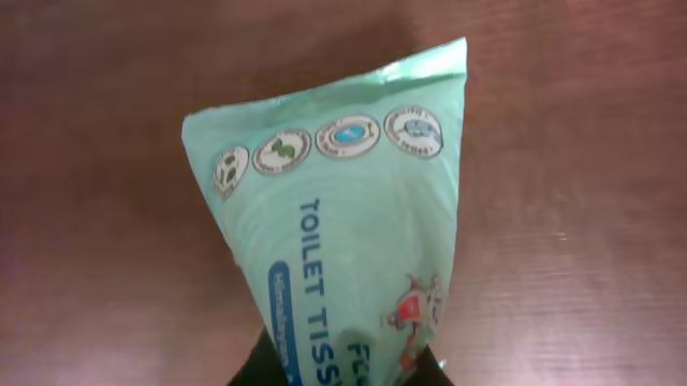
**Question:** How far away does the pale green toilet tissue packet located at (344, 204) sit from the point where this was shot?
**Answer:** 2.9 in

**Question:** Give me the range from the camera to the spot at pixel (649, 74).
**Answer:** 4.2 in

**Question:** Is it more than 3 in from the camera to the spot at pixel (512, 239)? Answer yes or no.
**Answer:** yes

**Question:** Say the depth of the spot at pixel (371, 206).
**Answer:** 2.9 in

**Question:** What is the distance between the spot at pixel (512, 239) and the pale green toilet tissue packet located at (344, 204), measured point to point?
**Answer:** 2.8 in

**Question:** How far into the scene is the spot at pixel (611, 270), counting from the camera?
**Answer:** 4.4 in

**Question:** Give me the depth of the spot at pixel (203, 318).
**Answer:** 5.2 in

**Question:** Determine whether the spot at pixel (324, 58) is positioned at a distance of less than 3.6 in from the camera. Answer yes or no.
**Answer:** no

